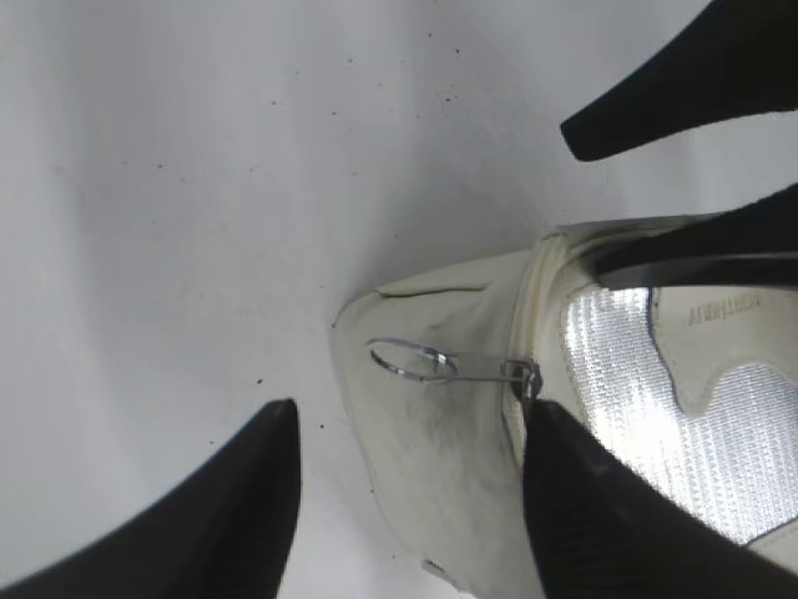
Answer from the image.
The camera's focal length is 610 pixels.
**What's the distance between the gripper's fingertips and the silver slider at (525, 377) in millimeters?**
62 mm

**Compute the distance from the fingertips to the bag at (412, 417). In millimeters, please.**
103 mm

